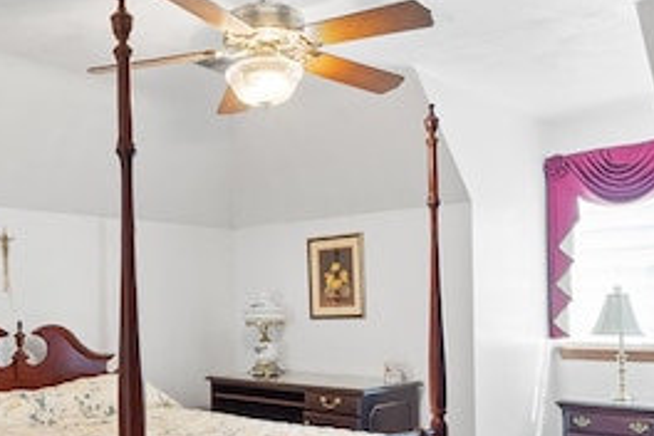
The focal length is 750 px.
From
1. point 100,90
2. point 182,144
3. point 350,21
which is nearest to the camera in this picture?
point 350,21

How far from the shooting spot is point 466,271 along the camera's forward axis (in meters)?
4.83

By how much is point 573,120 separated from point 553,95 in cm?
65

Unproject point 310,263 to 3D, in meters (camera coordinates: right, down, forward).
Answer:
(-0.14, 0.35, 5.52)

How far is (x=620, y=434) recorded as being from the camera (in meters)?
4.86

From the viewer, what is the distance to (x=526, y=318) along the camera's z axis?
5313mm

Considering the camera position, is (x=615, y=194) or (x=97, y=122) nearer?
(x=97, y=122)

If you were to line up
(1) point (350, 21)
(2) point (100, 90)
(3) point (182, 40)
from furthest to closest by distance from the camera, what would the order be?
(2) point (100, 90)
(3) point (182, 40)
(1) point (350, 21)

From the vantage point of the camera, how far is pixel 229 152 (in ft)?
17.8

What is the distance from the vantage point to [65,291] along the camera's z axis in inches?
186

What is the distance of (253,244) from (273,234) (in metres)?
0.21

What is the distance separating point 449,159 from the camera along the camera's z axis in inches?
184

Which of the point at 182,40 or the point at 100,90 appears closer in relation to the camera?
the point at 182,40

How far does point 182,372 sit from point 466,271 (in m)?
2.21

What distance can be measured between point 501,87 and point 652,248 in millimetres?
1573

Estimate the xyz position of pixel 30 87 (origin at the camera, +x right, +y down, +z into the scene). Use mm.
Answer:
(-1593, -690, 3958)

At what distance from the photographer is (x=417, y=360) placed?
4997 millimetres

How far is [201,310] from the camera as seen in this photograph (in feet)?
18.6

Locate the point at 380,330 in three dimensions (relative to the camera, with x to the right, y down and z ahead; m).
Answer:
(0.35, 0.79, 5.16)

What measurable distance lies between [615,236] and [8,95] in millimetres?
4020

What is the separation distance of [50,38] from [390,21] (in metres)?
1.77

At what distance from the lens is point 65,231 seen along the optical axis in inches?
188

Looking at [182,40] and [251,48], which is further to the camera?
[182,40]
